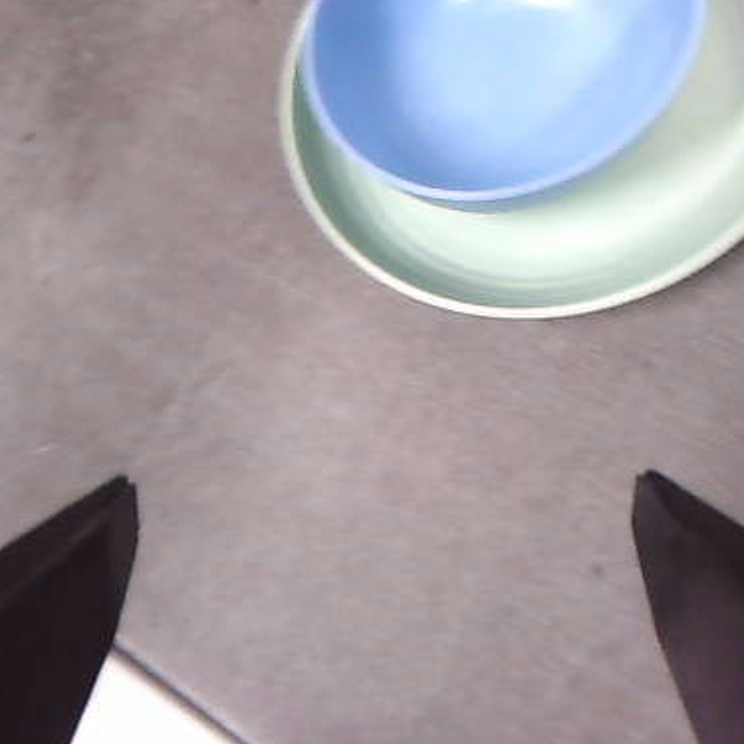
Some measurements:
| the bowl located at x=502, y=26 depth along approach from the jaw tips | 0.29 metres |
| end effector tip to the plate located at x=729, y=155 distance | 0.25 metres |
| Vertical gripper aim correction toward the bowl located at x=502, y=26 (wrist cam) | up |
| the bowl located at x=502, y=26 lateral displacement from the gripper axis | right 0.05 metres |
